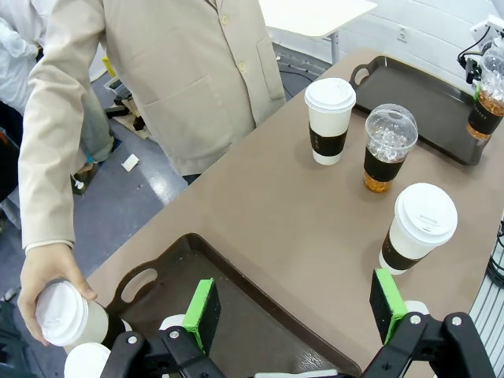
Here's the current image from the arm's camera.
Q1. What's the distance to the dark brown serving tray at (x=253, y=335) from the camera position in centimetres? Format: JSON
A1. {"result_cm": 41.2}

